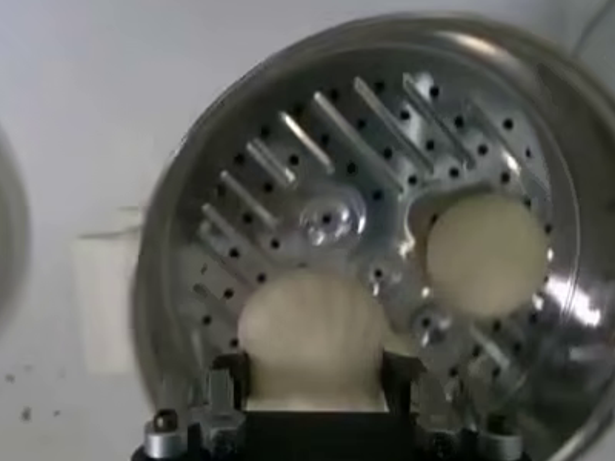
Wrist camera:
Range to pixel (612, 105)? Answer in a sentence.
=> Seen from the camera, pixel (612, 105) lies at a depth of 25.8 cm.
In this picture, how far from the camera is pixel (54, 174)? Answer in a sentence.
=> The camera is separated from pixel (54, 174) by 43.3 cm.
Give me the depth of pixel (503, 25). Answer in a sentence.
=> In this image, the depth of pixel (503, 25) is roughly 24.3 cm.
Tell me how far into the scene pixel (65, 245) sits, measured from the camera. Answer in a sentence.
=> Measured from the camera, pixel (65, 245) is 44.7 cm away.
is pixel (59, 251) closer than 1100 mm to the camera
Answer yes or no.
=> yes
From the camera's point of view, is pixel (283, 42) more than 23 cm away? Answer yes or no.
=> yes
